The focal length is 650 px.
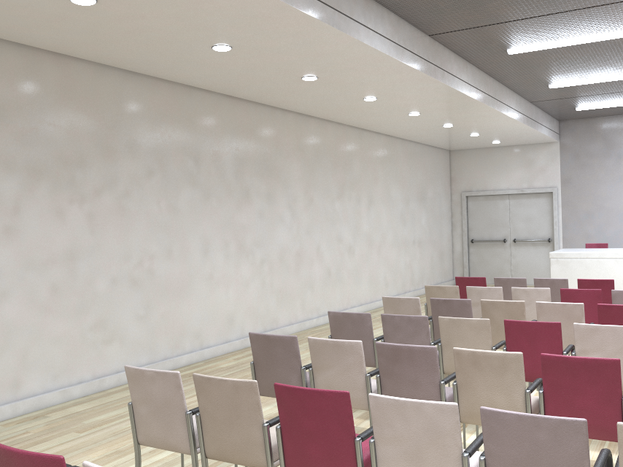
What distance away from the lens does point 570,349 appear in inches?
204

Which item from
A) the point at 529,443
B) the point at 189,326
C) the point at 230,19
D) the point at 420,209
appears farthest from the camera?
the point at 420,209

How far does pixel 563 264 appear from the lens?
11.8 m

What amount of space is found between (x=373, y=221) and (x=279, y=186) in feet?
11.0

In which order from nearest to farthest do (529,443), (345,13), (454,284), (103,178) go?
(529,443) < (345,13) < (103,178) < (454,284)

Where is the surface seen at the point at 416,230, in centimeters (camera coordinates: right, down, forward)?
(241, -8, 1473)

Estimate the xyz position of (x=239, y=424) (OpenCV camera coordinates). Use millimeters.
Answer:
(-392, 1044, 3580)

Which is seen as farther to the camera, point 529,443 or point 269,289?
point 269,289

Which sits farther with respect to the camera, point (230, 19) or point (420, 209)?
point (420, 209)

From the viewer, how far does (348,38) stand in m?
6.23

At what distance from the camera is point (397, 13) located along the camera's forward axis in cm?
706

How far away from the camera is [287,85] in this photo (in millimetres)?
8294

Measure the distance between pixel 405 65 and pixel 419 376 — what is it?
13.8 ft

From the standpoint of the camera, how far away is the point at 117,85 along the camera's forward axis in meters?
7.29

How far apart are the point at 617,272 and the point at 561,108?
398 cm

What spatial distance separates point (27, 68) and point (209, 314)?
3747 mm

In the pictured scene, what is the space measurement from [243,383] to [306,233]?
23.6 ft

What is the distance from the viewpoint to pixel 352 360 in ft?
15.0

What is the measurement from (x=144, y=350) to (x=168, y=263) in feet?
3.53

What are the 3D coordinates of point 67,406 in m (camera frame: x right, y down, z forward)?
(-2.38, 1.68, 6.45)

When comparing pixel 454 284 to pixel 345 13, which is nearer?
pixel 345 13

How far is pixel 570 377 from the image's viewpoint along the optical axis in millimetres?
3814

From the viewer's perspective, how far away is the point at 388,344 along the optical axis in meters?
4.39
